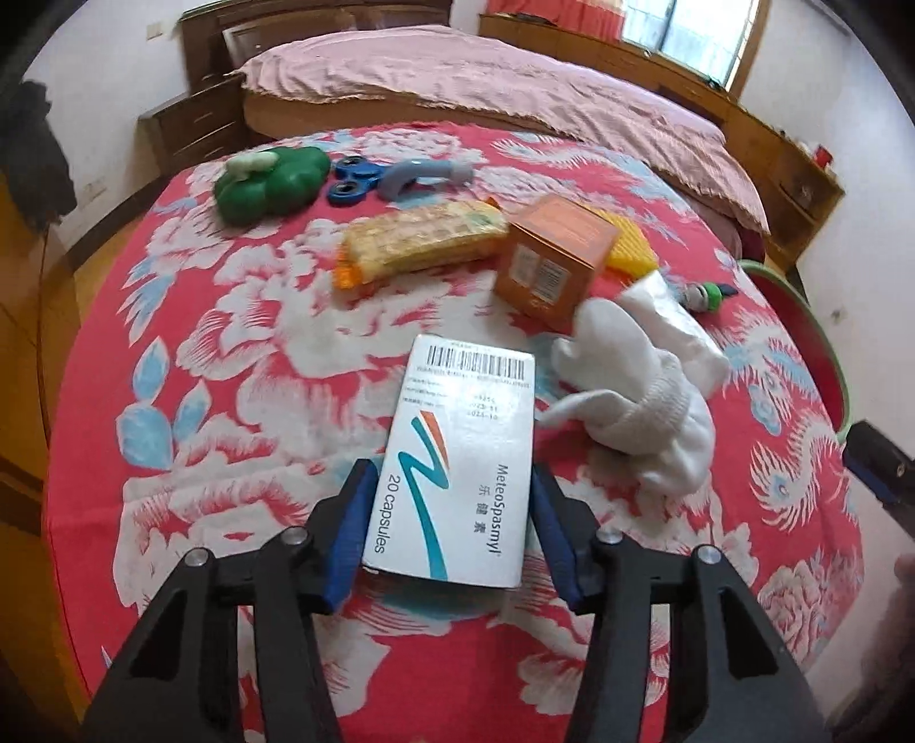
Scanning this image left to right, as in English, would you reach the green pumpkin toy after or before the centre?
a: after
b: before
b: before
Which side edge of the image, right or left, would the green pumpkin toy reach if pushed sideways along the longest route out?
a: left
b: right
b: right
